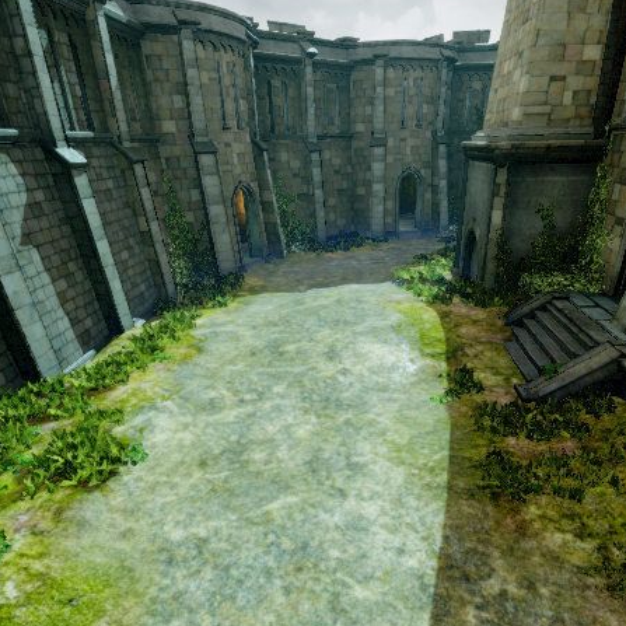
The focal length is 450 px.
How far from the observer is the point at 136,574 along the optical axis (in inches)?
234

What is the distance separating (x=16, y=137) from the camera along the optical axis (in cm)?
1164

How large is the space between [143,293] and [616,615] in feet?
52.0

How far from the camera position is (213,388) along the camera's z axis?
34.1 ft

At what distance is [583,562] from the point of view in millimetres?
5816

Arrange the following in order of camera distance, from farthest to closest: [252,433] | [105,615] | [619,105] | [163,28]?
[163,28]
[619,105]
[252,433]
[105,615]

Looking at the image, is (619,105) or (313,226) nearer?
(619,105)

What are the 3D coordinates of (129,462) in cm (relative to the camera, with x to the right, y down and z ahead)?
(-333, 276, 803)

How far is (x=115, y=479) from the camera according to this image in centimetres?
761

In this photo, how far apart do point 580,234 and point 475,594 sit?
12296mm

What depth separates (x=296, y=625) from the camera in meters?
5.14

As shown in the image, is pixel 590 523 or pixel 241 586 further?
pixel 590 523

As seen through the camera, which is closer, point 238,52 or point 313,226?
point 238,52

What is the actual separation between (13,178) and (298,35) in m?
18.2

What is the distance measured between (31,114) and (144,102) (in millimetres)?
7029

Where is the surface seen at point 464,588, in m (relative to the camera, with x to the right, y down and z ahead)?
(2.03, 3.72, 5.55)

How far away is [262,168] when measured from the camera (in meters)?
23.2

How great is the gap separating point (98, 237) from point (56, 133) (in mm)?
2700

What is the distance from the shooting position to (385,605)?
532 centimetres

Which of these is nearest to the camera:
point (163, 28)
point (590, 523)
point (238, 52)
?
point (590, 523)

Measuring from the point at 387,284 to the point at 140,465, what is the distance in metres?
12.8

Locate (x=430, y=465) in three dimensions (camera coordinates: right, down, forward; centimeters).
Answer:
(216, 282, 784)

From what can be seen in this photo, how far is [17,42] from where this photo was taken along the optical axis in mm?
11878
